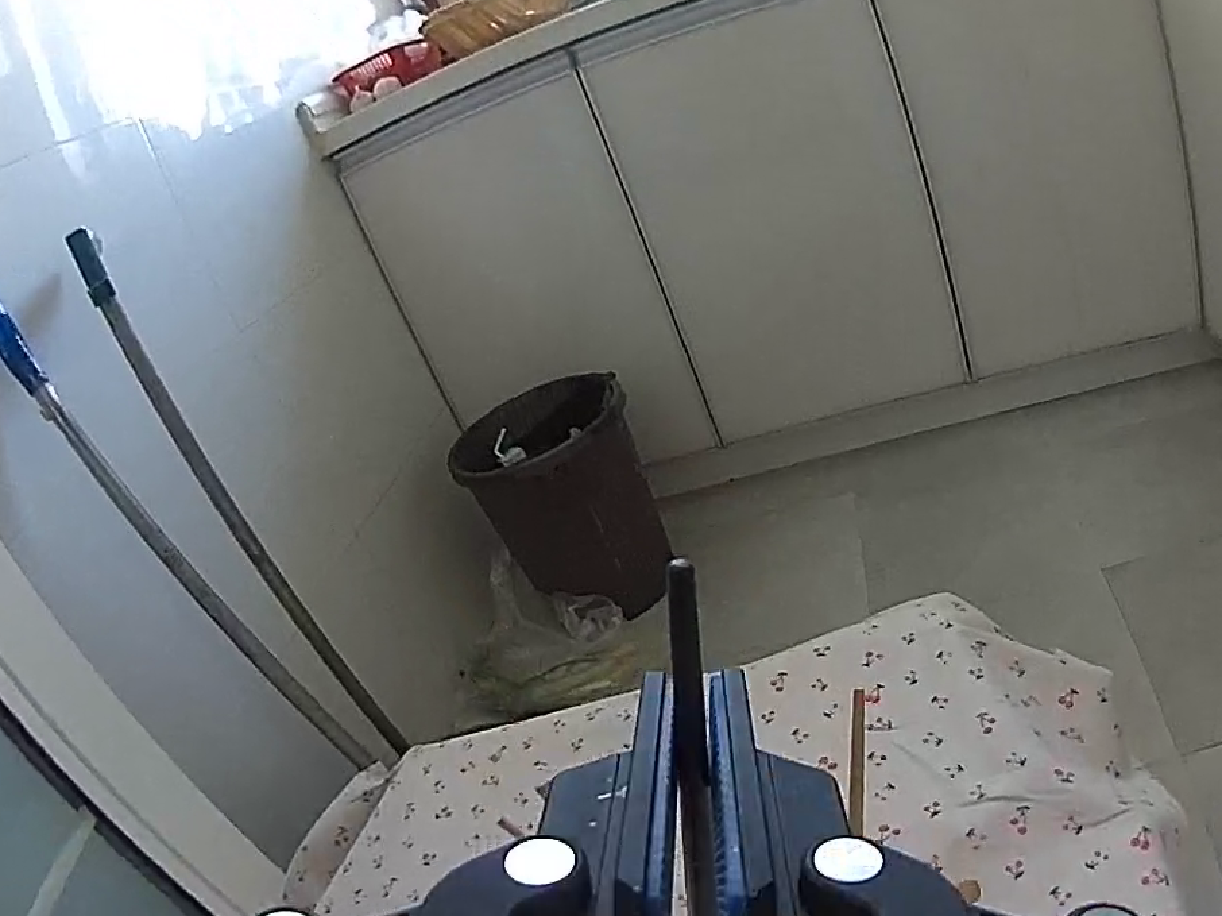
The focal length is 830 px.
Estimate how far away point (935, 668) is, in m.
0.554
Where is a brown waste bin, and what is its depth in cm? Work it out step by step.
Position in the image: (576, 514)
Edge pixels: (494, 528), (647, 482)
Size in pixels = √((647 - 494)² + (528 - 482)²) = 160 px
Real size ≈ 21.4 cm
Depth = focal length × real size / size in pixels = 830 × 21.4 / 160 = 111.0 cm
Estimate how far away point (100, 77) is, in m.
0.648
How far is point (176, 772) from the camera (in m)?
0.518
